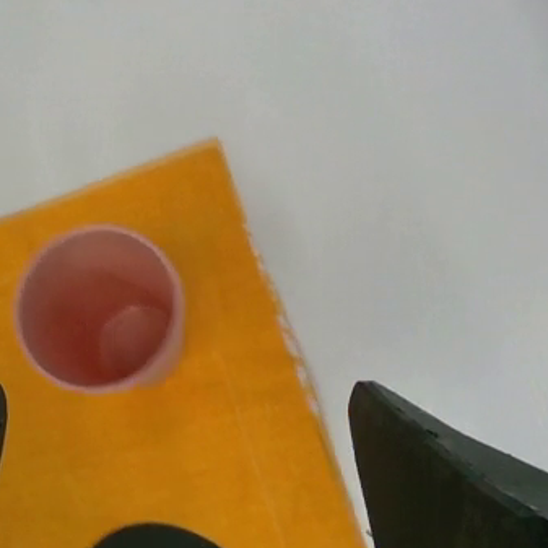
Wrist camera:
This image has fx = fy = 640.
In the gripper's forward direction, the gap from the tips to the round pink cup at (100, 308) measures 190 mm.
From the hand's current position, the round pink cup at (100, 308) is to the left.
